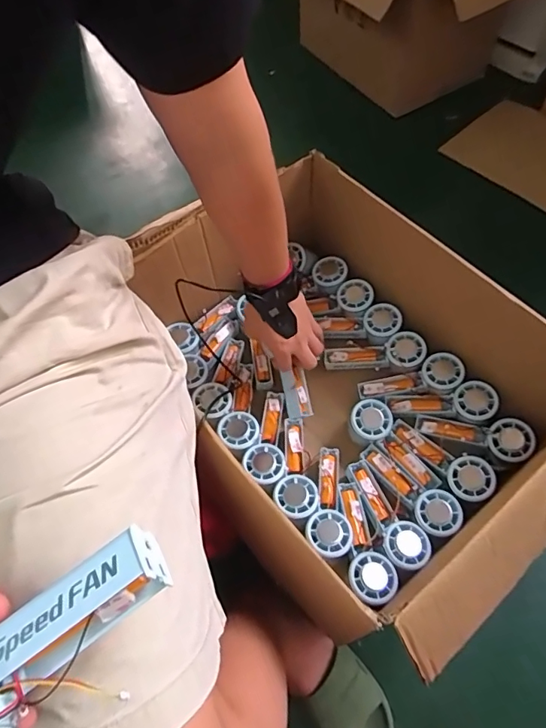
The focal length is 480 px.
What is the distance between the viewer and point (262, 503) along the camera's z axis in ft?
1.492

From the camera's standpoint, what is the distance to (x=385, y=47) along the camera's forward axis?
4.284 feet

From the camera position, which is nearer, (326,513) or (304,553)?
(304,553)

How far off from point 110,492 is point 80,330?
117mm

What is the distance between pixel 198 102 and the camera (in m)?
0.369

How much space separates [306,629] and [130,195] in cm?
98.1

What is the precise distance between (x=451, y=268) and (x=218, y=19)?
43.7cm

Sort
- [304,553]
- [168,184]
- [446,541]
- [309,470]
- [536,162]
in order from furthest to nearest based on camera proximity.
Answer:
1. [536,162]
2. [168,184]
3. [309,470]
4. [446,541]
5. [304,553]

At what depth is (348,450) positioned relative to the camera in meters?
0.703

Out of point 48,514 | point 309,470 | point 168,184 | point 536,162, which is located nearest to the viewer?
point 48,514

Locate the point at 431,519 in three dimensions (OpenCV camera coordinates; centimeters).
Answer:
(20.1, 19.7, 60.4)

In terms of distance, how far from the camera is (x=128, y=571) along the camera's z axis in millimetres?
234

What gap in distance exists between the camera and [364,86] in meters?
1.432

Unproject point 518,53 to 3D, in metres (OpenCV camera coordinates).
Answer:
(0.729, -0.921, 1.393)

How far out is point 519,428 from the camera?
0.633 metres

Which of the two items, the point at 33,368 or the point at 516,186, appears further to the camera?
the point at 516,186

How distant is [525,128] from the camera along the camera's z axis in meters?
1.323

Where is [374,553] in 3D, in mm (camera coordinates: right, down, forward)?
(124, 231, 581)

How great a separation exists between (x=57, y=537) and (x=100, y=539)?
0.082 ft

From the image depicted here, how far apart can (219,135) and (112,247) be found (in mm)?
127

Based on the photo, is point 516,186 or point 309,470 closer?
point 309,470

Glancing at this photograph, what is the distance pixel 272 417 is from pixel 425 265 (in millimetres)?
306

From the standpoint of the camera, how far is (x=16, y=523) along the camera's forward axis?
0.286 metres
